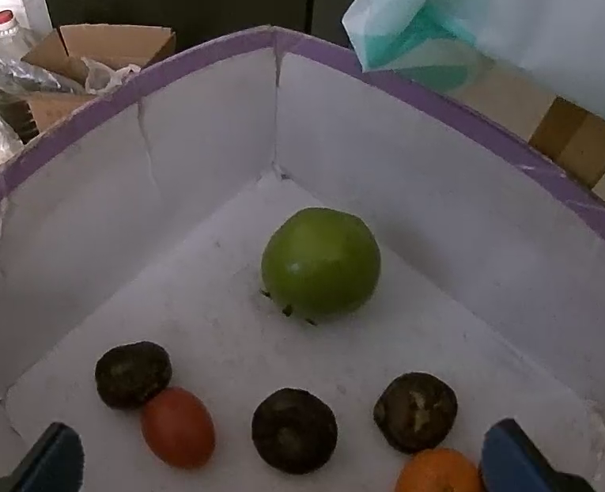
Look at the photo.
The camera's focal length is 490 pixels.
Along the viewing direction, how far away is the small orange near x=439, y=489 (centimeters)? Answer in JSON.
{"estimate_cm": 20.0}
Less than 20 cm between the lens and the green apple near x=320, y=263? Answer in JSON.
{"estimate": false}
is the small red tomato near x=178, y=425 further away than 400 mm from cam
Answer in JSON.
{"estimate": false}
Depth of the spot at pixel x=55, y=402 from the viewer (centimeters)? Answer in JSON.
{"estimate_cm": 23.8}
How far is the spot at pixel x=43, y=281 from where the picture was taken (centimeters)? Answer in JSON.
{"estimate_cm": 23.1}
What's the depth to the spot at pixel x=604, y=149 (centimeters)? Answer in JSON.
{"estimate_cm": 19.1}
